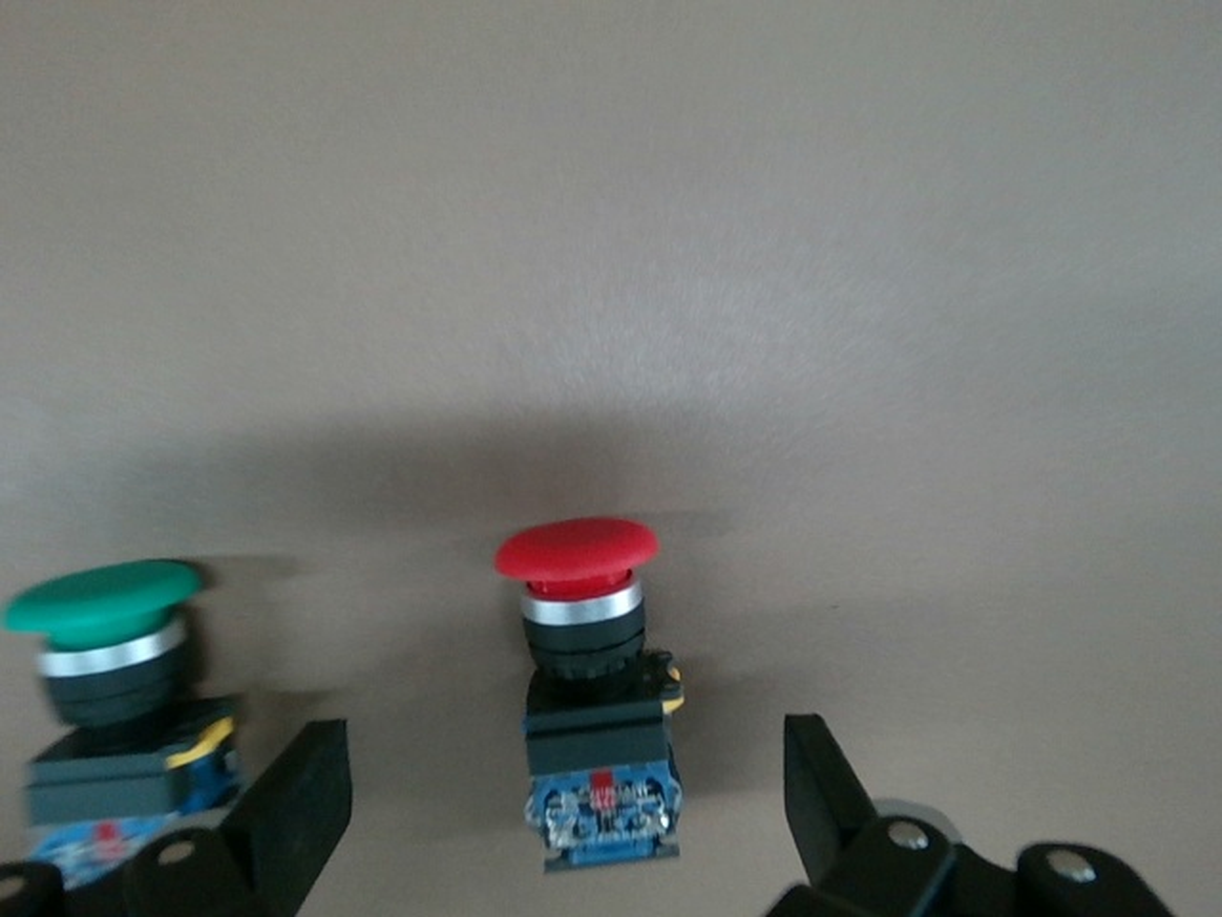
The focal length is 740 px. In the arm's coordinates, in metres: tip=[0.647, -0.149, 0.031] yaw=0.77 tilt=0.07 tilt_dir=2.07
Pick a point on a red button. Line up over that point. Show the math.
Red button: at (579, 660)
Going straight down, the gripper lands at: (568, 715)
Gap right in the image ≈ 0.003 m
Gap up in the image ≈ 0.013 m
Image right, in the arm's axes = (cos(yaw), sin(yaw)) = (cos(0.77), sin(0.77)) = (0.718, 0.696)
Image up, in the arm's axes = (-sin(yaw), cos(yaw)) = (-0.696, 0.718)
Move = gap right · image right + gap up · image up = 0.003 · (0.718, 0.696) + 0.013 · (-0.696, 0.718) = (-0.007, 0.011) m
Goal = tip + move = (0.647, -0.149) + (-0.007, 0.011) = (0.640, -0.138) m
Distance to move = √((-0.007)² + 0.011²) = 0.013 m
Lined up before moving (within 0.02 m)? 0.013 < 0.02, so yes
